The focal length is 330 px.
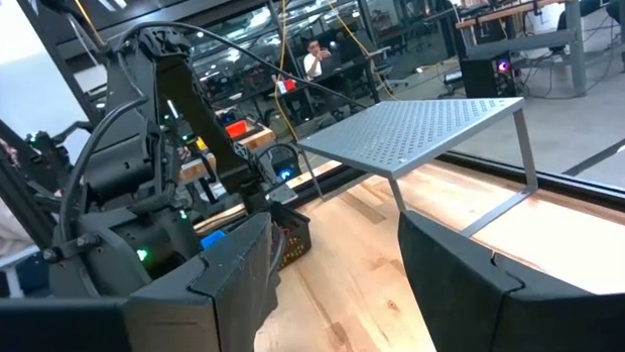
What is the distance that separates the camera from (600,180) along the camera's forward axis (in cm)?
172.2

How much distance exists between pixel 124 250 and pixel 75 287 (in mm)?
38

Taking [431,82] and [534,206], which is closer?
[534,206]

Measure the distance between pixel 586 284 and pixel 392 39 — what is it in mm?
4266

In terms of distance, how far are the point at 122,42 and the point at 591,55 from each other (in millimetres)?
3707

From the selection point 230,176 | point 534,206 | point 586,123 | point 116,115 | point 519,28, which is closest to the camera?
point 116,115

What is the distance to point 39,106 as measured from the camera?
2.508 m

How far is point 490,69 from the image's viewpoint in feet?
10.206

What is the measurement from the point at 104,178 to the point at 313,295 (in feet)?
0.943

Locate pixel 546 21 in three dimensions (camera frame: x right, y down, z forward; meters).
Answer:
(2.117, -1.391, 2.933)

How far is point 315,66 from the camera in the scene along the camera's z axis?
405.2 cm

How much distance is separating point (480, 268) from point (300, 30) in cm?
429.5

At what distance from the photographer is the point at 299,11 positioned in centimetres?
390.8

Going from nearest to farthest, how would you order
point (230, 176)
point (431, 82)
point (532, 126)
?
1. point (230, 176)
2. point (532, 126)
3. point (431, 82)

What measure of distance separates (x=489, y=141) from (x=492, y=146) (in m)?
0.119

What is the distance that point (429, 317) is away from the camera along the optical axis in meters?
0.086

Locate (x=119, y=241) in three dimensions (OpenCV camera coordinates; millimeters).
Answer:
(-132, 45, 223)

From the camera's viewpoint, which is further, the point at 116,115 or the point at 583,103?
the point at 583,103

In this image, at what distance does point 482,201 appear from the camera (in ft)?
1.606

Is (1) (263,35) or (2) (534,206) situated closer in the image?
(2) (534,206)

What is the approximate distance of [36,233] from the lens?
56.6cm

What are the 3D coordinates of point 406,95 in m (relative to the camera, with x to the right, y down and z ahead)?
(1.225, -1.048, 4.263)

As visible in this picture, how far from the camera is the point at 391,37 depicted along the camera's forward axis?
4095 millimetres
